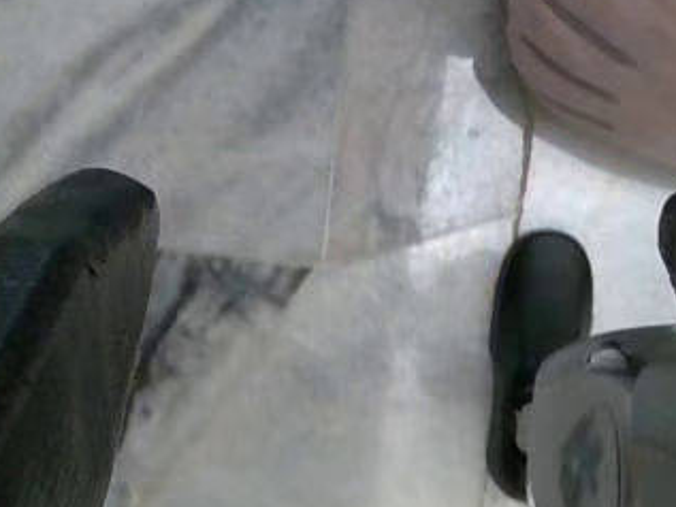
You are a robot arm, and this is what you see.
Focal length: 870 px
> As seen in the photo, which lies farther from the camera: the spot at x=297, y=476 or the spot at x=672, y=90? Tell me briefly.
The spot at x=297, y=476 is deeper.
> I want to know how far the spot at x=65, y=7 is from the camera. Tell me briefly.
It's roughly 659 mm from the lens.
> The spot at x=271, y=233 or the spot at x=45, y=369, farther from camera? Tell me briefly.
That's the spot at x=271, y=233.
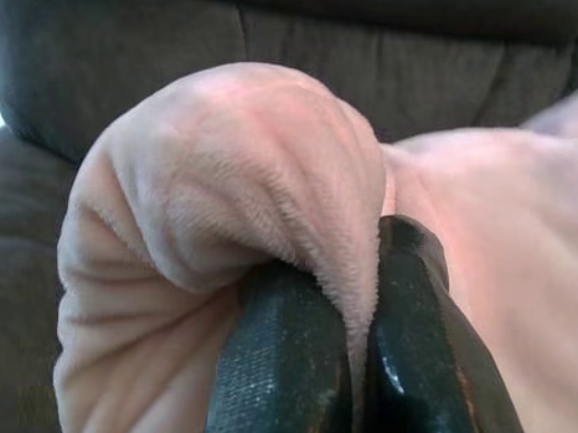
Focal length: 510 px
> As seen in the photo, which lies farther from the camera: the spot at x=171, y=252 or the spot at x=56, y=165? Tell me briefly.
The spot at x=56, y=165 is deeper.
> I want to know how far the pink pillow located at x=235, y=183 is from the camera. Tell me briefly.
It's roughly 67 mm from the lens.
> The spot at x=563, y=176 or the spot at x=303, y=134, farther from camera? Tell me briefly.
That's the spot at x=563, y=176.
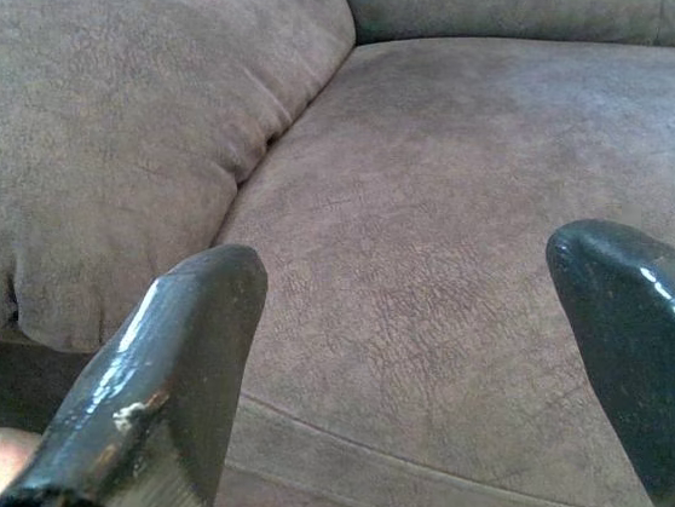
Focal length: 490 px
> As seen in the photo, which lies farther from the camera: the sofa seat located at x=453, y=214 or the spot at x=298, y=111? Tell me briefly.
The spot at x=298, y=111 is deeper.
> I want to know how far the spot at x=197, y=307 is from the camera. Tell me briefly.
It's roughly 66 mm from the lens.
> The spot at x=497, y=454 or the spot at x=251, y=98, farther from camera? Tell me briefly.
That's the spot at x=251, y=98.
